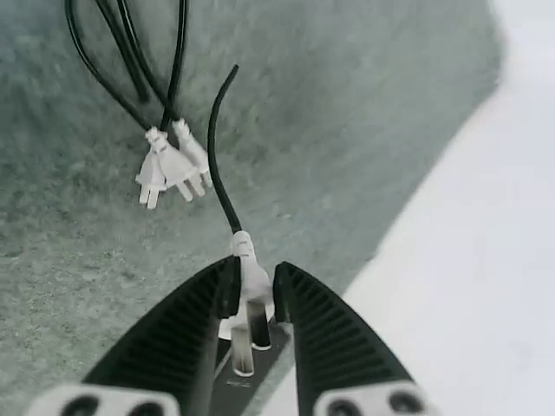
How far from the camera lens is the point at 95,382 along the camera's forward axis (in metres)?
0.08

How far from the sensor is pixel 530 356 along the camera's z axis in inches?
15.93

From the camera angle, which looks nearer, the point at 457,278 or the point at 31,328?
the point at 31,328

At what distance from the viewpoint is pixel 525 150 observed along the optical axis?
466 mm

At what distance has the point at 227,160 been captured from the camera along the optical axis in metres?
0.32

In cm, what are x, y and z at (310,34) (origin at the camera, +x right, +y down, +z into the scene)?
(2.0, -14.4, 32.4)

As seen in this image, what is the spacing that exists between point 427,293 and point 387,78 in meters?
0.25

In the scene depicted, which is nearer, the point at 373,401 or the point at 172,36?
the point at 373,401

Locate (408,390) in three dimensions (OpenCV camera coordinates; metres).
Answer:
(0.024, 0.035, 0.076)

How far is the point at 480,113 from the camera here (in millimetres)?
507

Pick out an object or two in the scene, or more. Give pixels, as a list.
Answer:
- white plug (247, 290)

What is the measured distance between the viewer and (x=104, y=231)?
27.6 cm

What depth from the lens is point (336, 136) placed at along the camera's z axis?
1.237 ft

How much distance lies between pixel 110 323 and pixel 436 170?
0.40m

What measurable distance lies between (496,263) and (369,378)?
0.42 metres

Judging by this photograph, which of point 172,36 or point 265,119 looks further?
point 265,119

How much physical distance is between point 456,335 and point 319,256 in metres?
0.18

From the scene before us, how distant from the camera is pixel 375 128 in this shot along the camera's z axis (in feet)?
1.33
